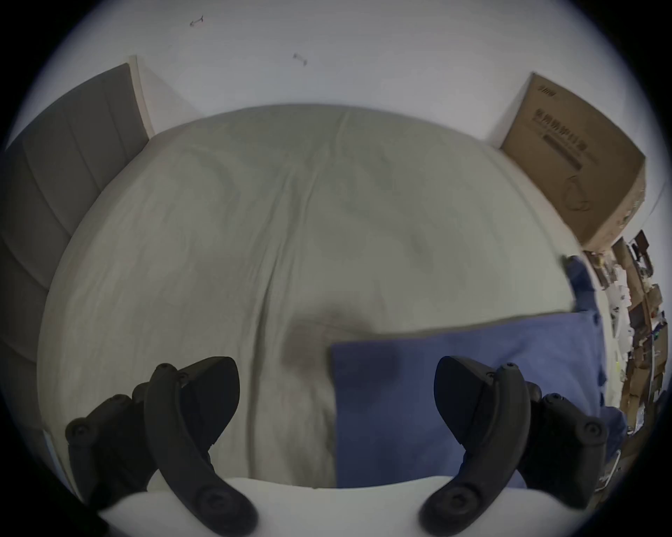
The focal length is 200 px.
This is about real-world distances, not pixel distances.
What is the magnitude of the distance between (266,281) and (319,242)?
58 millimetres

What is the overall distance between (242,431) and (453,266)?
8.86 inches

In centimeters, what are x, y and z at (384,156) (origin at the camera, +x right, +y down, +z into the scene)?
(7.8, -18.3, 28.4)

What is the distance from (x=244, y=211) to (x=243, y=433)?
0.196 m

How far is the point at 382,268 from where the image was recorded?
0.544 feet

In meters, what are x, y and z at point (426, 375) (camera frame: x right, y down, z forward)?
(0.064, 0.075, 0.119)

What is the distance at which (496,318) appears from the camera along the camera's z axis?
0.490ft

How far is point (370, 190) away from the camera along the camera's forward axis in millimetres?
225

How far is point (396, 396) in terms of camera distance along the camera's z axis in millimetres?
110

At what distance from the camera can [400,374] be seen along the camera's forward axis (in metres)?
0.118

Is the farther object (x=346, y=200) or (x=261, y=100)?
(x=261, y=100)

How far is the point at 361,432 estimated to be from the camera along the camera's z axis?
0.096m

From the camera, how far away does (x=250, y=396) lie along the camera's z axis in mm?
103

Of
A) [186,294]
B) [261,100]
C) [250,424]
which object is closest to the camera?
[250,424]

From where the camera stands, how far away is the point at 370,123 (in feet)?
1.273

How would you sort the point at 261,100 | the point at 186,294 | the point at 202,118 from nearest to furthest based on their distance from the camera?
1. the point at 186,294
2. the point at 202,118
3. the point at 261,100

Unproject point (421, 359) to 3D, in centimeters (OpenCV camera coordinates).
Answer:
(6.1, 6.5, 12.4)

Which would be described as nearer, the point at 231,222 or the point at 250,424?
the point at 250,424

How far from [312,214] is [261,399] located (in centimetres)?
16.6

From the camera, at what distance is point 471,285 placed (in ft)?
0.547

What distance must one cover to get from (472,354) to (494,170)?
515 mm

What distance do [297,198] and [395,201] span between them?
0.113 m

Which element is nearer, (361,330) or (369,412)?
(369,412)
